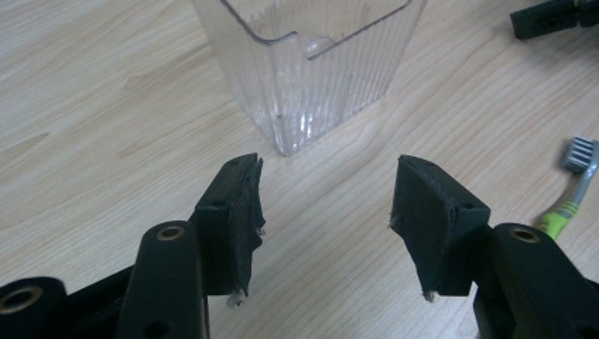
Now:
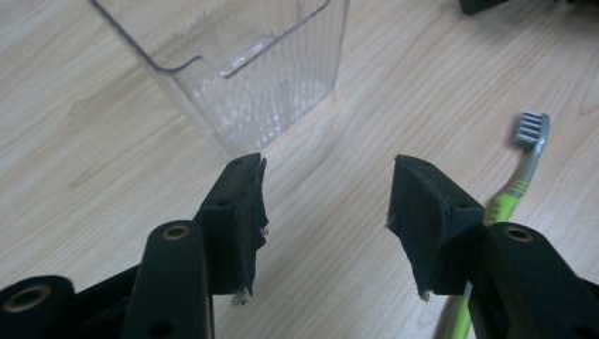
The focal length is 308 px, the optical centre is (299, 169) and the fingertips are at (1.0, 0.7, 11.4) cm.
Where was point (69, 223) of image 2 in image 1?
[115, 191]
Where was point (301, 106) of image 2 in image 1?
[355, 105]
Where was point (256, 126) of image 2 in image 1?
[313, 117]
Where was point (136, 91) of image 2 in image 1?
[192, 72]
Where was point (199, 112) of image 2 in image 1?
[276, 90]
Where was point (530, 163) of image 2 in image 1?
[580, 185]
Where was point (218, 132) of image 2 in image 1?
[283, 115]
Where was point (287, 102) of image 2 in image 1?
[345, 98]
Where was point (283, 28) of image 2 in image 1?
[342, 31]
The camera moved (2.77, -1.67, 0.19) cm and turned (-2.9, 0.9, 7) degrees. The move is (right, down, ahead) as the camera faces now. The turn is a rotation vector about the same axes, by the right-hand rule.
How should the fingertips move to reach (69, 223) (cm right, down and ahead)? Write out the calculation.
In image 1: (115, 191)
Lens distortion: small
With the camera's turn undone = (115, 191) rotated by (2.9, -0.9, -7) degrees = (112, 198)
Parallax in x = 112 - 69 = 43 px
Pixels from centre = 112 - 299 = -187 px
Depth = (focal length * move right - pixels from centre * move ahead) / parallax = (308 * 2.77 - (-187) * 0.19) / 43 = (853.16 - (-35.53)) / 43 = 888.69 / 43 = 20.7 cm
Right of the camera ~ -15.6 cm
Down from the camera ~ 3.7 cm
Offset = (right, down, depth) - fingertips = (-15.6, 3.7, 20.7) - (1.0, 0.7, 11.4) = (-16.6, 3.0, 9.3) cm
Would the fingertips close on that exact spot? no
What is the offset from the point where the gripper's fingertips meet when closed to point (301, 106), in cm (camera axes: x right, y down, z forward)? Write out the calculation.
In image 1: (355, 105)
Lens distortion: small
With the camera's turn undone = (355, 105) rotated by (2.9, -0.9, -7) degrees = (341, 83)
Parallax in x = 341 - 301 = 40 px
Pixels from centre = 341 - 299 = 42 px
Depth = (focal length * move right - pixels from centre * move ahead) / parallax = (308 * 2.77 - 42 * 0.19) / 40 = (853.16 - 7.98) / 40 = 845.18 / 40 = 21.1 cm
Right of the camera = (x - centre x) * depth / focal length = (301 - 299) * 21.1 / 308 = 0.1 cm
Down from the camera = (y - centre y) * depth / focal length = (106 - 169) * 21.1 / 308 = -4.3 cm
Offset = (right, down, depth) - fingertips = (0.1, -4.3, 21.1) - (1.0, 0.7, 11.4) = (-0.9, -5.0, 9.7) cm
Would the fingertips close on that exact spot? no
